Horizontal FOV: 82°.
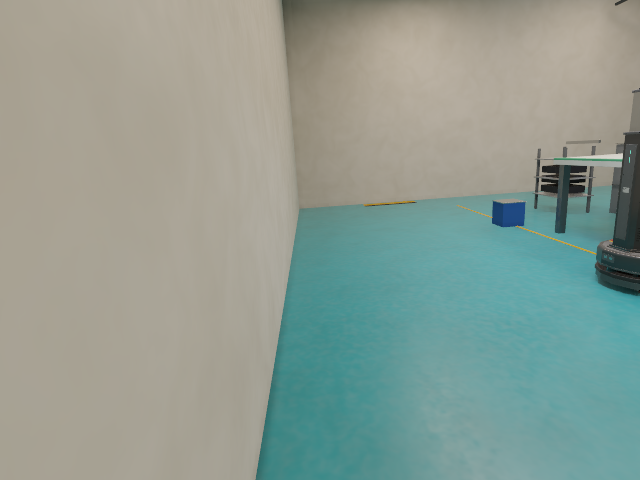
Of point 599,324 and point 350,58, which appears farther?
point 350,58

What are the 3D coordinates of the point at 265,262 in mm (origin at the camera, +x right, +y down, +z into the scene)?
(-268, 111, 1813)

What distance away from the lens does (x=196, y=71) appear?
2.880 feet

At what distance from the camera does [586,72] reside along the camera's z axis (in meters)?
6.627

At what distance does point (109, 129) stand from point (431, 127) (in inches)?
274.52

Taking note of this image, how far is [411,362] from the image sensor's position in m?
1.776

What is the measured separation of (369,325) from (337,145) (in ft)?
16.808

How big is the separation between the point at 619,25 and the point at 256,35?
24.695 ft

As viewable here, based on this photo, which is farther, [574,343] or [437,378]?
[574,343]

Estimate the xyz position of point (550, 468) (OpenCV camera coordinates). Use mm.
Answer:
(722, 716, 1156)

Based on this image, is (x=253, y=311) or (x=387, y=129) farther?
(x=387, y=129)

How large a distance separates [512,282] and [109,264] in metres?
2.783

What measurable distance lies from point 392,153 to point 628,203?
4763 millimetres

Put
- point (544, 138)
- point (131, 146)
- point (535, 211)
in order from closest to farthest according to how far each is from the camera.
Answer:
point (131, 146) < point (535, 211) < point (544, 138)

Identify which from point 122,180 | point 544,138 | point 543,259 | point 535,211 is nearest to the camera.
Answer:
point 122,180

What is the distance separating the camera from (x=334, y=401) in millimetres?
1538

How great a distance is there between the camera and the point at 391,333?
2.066 m

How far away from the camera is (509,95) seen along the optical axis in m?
6.676

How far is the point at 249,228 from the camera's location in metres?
1.436

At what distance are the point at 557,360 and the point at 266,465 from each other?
1.376 metres

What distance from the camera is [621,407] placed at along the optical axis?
1.389 m

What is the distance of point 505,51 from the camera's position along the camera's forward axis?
6.505 meters

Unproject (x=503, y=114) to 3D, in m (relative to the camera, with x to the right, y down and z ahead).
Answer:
(3.356, -2.295, 6.749)
